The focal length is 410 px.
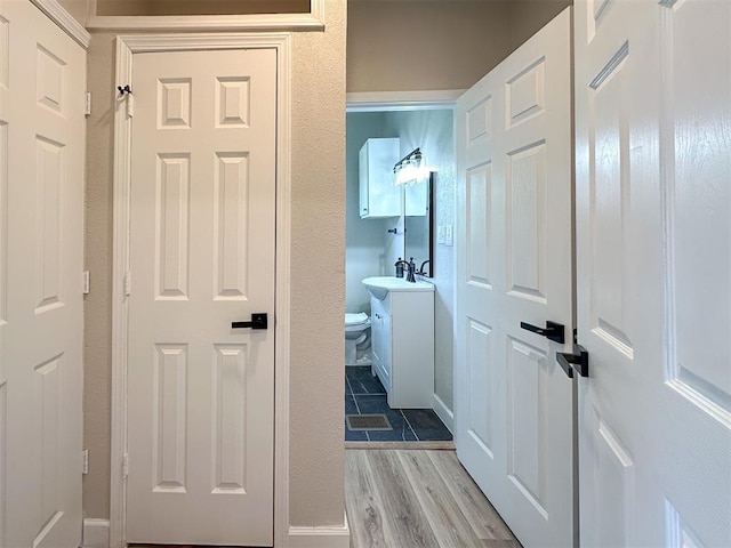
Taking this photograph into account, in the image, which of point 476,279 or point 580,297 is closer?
point 580,297

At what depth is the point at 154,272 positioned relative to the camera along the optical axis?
1709mm

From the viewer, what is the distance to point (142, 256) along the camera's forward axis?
67.1 inches

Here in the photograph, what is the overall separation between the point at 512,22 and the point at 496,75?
787mm

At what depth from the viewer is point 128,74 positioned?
1.69 metres

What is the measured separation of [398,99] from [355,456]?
7.08ft

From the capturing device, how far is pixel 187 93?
170 cm

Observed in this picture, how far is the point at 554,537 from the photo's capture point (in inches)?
59.6

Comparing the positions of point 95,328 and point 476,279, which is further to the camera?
point 476,279

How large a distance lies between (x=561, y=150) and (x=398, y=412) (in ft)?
7.45

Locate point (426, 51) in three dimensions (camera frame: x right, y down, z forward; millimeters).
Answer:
(366, -1331, 2459)

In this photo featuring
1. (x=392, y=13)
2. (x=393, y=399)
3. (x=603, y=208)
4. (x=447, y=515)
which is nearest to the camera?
(x=603, y=208)

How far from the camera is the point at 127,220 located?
1698mm

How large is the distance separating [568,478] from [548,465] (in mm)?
112

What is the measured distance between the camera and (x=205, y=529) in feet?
5.58

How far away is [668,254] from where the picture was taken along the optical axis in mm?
644

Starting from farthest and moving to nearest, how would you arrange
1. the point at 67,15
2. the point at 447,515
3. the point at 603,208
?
the point at 447,515, the point at 67,15, the point at 603,208

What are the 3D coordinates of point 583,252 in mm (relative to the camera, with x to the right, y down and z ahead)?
(561, -54, 1059)

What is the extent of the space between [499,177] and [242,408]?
1514 mm

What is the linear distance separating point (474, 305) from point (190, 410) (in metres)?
1.43

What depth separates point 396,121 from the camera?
4281mm

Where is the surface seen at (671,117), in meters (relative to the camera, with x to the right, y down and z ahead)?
(0.47, -0.24, 0.63)
